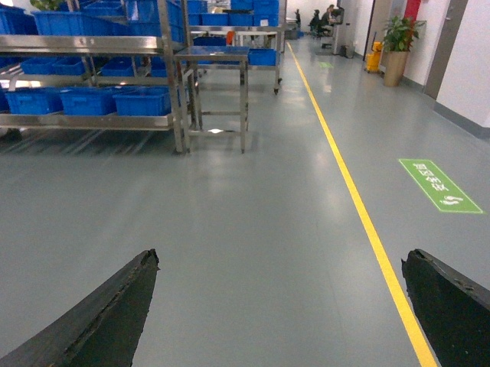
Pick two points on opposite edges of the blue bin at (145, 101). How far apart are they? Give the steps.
Physical span ≈ 40.2 cm
Opposite edges: (115, 101), (170, 101)
Span in the image = 170 - 115 = 55 px
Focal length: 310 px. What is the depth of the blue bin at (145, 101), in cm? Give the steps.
Depth = focal length · physical span / span in the image = 310 · 40.2 / 55 = 226.6 cm
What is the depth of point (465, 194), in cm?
207.2
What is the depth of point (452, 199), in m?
2.013
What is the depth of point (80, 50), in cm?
206.5
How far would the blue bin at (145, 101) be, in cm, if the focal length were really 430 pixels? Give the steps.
Depth = focal length · physical span / span in the image = 430 · 40.2 / 55 = 314.3 cm
